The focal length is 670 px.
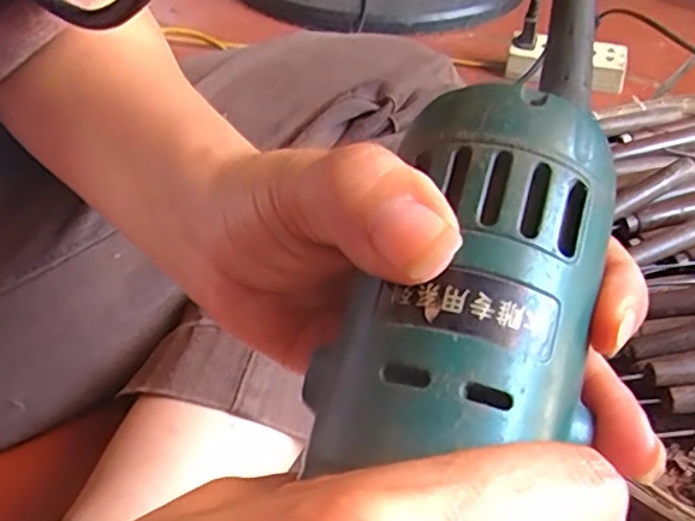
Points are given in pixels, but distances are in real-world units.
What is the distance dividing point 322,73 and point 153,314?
0.163 metres

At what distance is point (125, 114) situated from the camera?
0.253 meters

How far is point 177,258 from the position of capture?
21.9cm

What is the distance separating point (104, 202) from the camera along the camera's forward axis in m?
0.262

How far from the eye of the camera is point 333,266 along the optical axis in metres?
0.176

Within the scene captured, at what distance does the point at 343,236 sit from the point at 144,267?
0.791 ft

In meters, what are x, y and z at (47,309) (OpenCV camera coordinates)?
(-0.140, 0.025, 0.340)

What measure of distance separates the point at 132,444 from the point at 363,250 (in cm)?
22.2

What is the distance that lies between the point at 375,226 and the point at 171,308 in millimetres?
268

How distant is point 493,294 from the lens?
123 mm

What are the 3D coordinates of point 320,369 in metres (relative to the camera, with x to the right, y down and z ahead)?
(-0.005, 0.023, 0.141)

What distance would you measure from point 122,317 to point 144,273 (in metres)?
0.025

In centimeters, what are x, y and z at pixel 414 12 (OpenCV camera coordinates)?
(8.7, -29.9, 85.7)

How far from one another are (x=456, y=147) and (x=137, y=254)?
0.248 metres

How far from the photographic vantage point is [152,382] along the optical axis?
1.091 ft

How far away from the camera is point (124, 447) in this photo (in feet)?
1.014

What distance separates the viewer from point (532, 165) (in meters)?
0.132

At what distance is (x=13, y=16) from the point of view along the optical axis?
0.886ft
